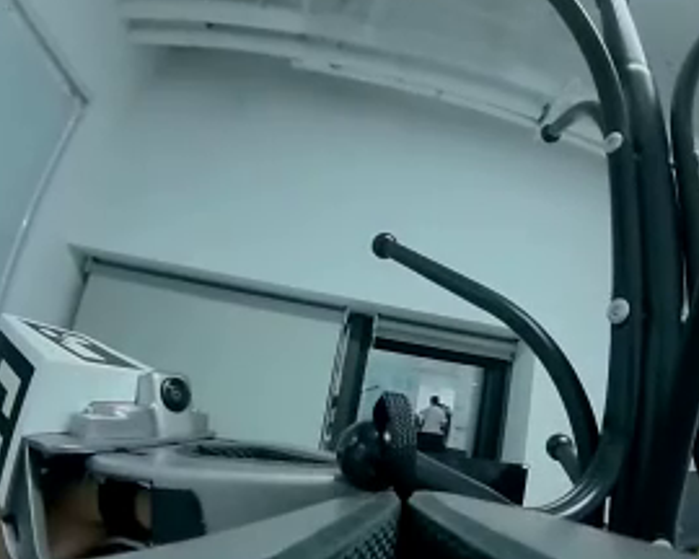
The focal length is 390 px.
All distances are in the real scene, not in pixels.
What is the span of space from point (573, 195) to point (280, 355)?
68.53 inches

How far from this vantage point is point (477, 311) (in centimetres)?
171.8

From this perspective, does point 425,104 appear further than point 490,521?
Yes

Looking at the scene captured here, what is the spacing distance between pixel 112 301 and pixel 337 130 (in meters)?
1.406

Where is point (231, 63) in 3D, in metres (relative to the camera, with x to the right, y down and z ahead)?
(-0.693, -1.224, 2.065)

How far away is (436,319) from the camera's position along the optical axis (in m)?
1.758

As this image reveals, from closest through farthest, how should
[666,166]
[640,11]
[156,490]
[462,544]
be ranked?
[462,544] → [156,490] → [666,166] → [640,11]

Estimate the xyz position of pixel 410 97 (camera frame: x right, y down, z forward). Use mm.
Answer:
(316, -1008, 2020)

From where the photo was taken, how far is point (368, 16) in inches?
64.09

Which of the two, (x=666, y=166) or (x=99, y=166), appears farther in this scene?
(x=99, y=166)

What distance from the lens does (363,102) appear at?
2.003m

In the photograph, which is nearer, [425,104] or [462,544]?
[462,544]

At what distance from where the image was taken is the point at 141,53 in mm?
1932

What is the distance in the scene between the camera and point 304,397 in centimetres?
172.4

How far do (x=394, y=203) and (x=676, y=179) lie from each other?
1721mm

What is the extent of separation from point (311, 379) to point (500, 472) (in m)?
0.899

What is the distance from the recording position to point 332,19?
1642 millimetres

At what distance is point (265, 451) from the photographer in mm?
179

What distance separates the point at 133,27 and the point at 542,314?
2570 millimetres

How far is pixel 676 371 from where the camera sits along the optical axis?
0.112m

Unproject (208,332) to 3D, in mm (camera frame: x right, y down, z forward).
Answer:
(-656, 242, 1779)

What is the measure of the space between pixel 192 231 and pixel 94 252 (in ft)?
1.746

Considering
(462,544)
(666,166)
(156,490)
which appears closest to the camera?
(462,544)
